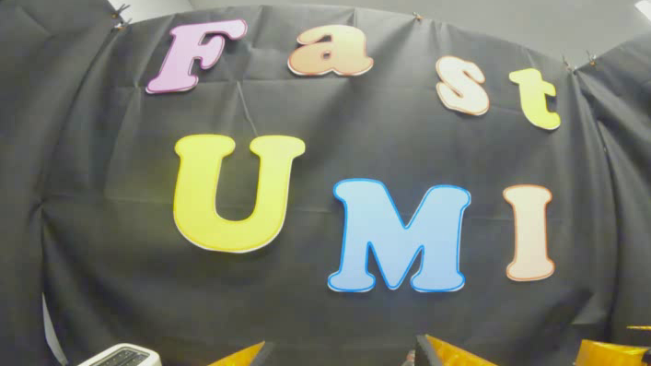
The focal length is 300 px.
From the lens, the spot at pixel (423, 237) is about 68.7 cm away.
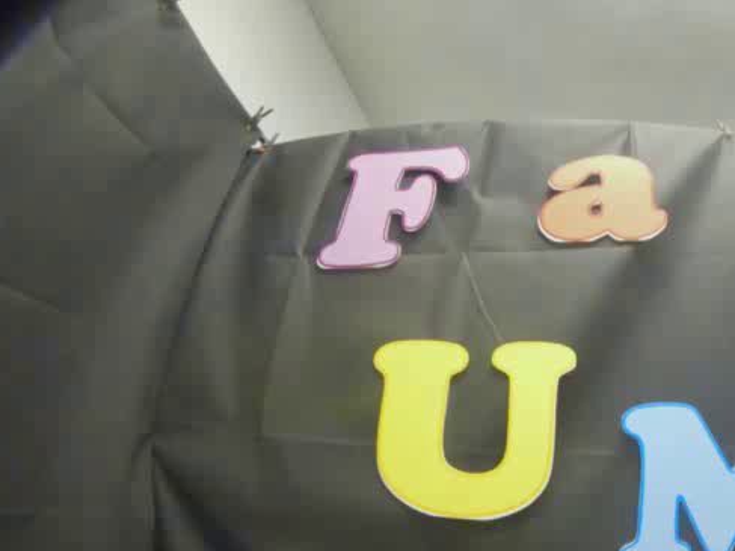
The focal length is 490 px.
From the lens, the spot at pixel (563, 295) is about 79.6 cm away.
